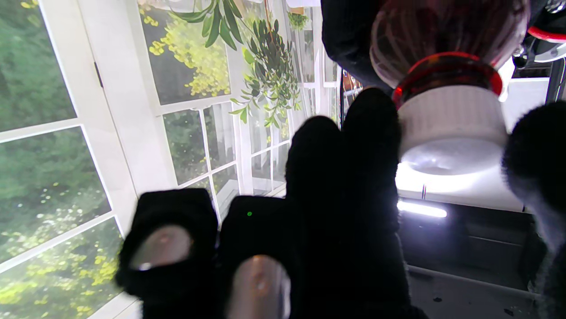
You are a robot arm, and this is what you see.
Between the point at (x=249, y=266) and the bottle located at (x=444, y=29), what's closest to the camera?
point at (x=249, y=266)

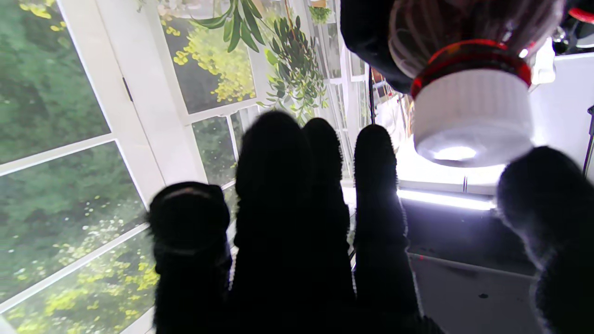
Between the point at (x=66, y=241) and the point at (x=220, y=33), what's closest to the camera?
point at (x=66, y=241)

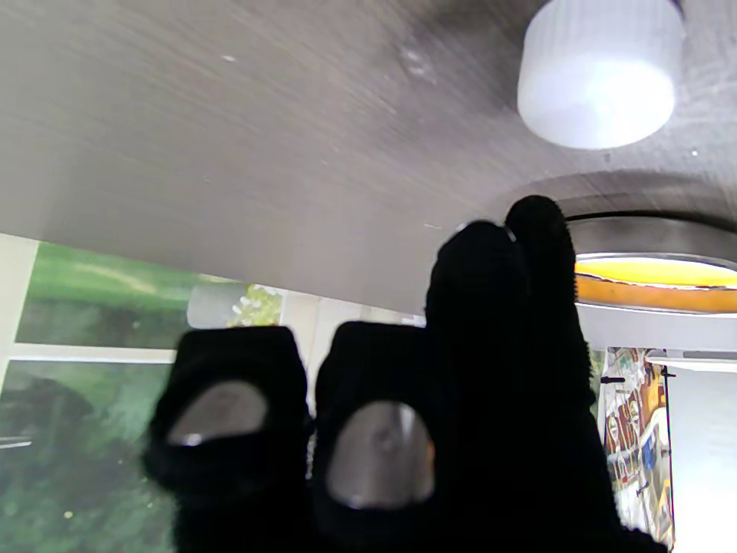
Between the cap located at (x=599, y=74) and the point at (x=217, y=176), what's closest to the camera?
cap located at (x=599, y=74)

